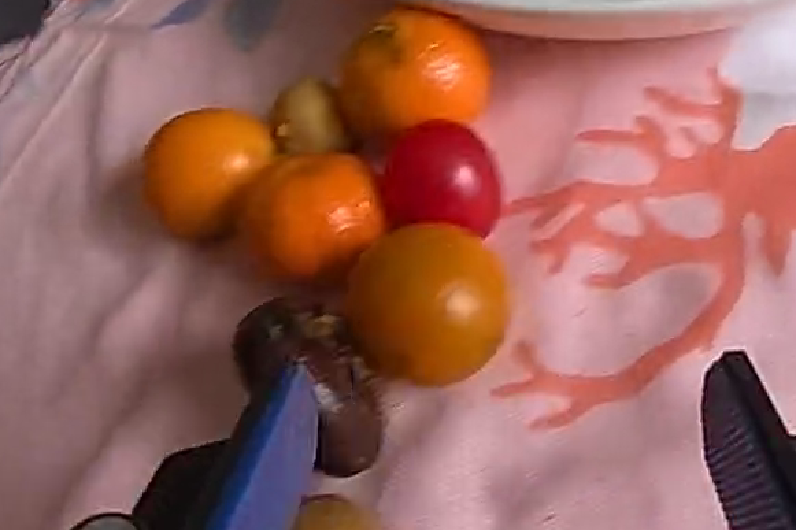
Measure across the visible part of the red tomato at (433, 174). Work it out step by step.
Actual size ≈ 2.9 cm
Endpoints: (382, 168), (499, 183)
Apparent size = √((499 − 382)² + (183 − 168)²) = 118 px
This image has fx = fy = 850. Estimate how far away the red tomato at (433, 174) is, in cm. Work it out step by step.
Depth = focal length × actual size / apparent size = 850 × 2.9 / 118 = 20.9 cm
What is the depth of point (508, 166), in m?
0.229
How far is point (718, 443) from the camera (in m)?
0.110
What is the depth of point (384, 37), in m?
0.219
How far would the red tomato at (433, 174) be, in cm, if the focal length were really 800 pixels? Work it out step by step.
Depth = focal length × actual size / apparent size = 800 × 2.9 / 118 = 19.7 cm
